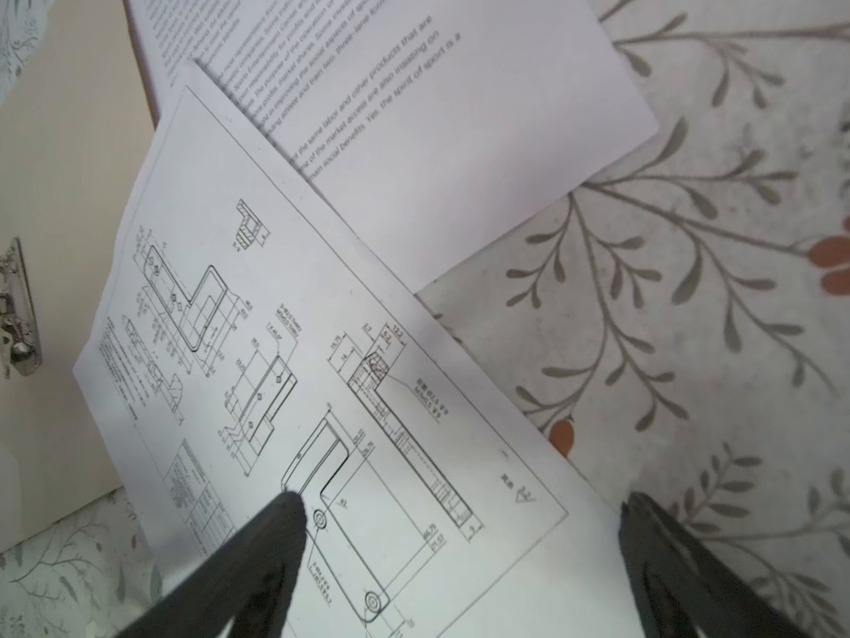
How deep is the drawing sheet at (267, 370) relative to the fingertips, in the gripper's pointing direction?
Answer:
71 millimetres or so.
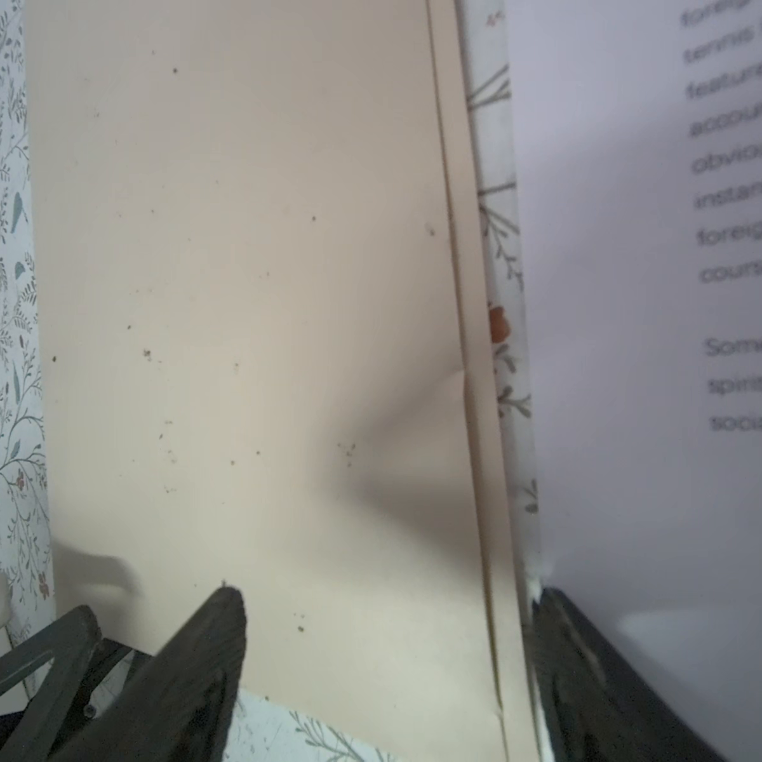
How deep is the sheet at (759, 165) relative to the fingertips, in the gripper's pointing direction?
Answer:
19 millimetres or so.
